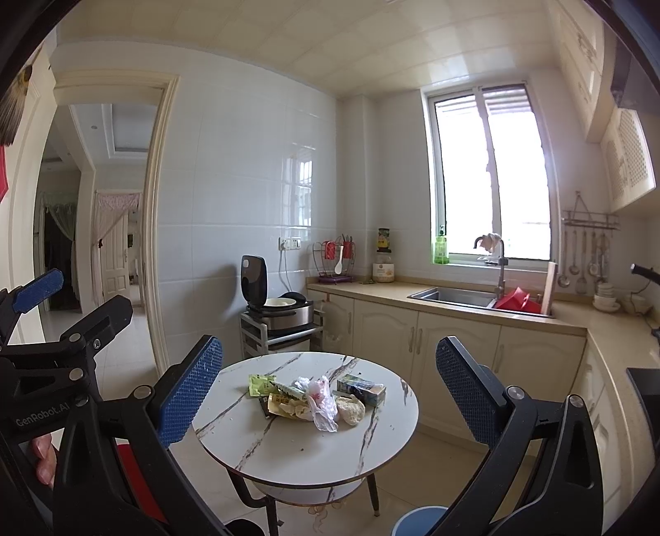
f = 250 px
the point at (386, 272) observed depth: 67.4 in.
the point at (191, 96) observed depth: 41.0 in.
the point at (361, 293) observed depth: 53.9 in.
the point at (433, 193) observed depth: 62.6 in.
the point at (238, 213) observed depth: 52.1 in.
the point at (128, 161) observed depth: 94.1 in.
